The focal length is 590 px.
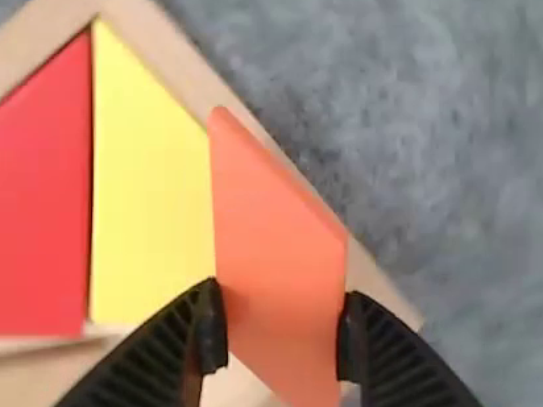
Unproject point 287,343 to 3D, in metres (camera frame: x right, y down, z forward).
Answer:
(0.004, 0.030, 0.126)

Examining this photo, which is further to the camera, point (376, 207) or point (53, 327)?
point (376, 207)

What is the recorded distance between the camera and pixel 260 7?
0.461ft

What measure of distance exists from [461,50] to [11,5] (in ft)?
0.353

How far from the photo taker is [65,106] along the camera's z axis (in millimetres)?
127

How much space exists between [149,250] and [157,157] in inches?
0.87

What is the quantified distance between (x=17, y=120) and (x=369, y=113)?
83 millimetres

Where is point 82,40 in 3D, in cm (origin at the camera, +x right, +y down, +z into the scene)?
(-3.9, -3.3, 12.5)

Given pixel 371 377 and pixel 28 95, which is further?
pixel 28 95

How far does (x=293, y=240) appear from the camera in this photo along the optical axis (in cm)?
11.5

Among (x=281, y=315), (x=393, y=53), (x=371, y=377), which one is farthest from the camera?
(x=393, y=53)

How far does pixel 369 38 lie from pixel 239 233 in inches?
2.51

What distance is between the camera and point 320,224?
11.1 centimetres

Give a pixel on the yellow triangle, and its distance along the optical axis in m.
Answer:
(149, 206), 0.137 m

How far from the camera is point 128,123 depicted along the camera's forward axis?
0.431ft

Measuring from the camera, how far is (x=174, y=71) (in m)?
0.131

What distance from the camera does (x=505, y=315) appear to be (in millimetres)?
181

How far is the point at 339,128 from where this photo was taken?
153mm
